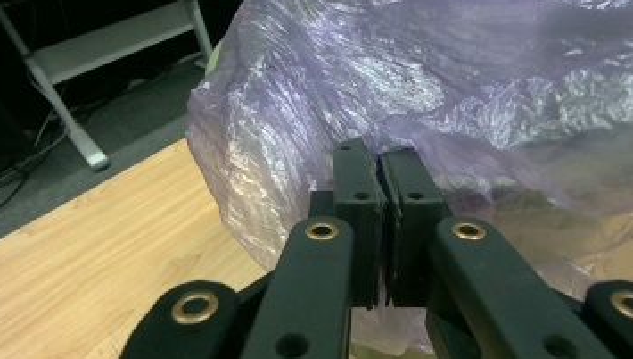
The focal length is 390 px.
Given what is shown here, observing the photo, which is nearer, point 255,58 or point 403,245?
point 403,245

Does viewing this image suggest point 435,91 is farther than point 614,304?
Yes

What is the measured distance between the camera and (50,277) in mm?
362

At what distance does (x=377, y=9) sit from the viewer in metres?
0.188

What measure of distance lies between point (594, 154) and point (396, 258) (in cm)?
7.3

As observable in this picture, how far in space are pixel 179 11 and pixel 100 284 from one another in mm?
1938

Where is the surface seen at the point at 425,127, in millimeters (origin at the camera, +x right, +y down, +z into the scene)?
(34, -16, 119)

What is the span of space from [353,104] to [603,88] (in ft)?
0.270

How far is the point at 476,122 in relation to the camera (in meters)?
0.118

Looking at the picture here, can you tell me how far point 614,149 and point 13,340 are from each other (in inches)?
16.15

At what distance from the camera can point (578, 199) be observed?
0.107 metres

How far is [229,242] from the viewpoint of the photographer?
36.4cm

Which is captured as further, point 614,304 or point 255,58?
point 255,58

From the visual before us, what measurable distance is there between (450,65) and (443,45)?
0.049ft

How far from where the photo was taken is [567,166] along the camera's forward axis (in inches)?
4.23

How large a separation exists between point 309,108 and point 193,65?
2.279 m

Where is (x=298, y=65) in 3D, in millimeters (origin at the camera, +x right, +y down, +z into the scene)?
(-7, -49, 164)

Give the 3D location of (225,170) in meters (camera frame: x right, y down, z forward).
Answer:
(-0.032, -0.003, 0.142)

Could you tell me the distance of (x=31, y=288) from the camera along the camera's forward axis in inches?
14.03

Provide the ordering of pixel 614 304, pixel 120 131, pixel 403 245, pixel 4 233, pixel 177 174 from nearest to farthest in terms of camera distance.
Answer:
pixel 614 304
pixel 403 245
pixel 177 174
pixel 4 233
pixel 120 131

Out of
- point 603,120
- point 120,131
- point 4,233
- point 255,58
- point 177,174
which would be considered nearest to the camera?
point 603,120

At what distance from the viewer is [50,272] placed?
1.204 ft

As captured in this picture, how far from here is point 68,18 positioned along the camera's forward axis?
174.5cm
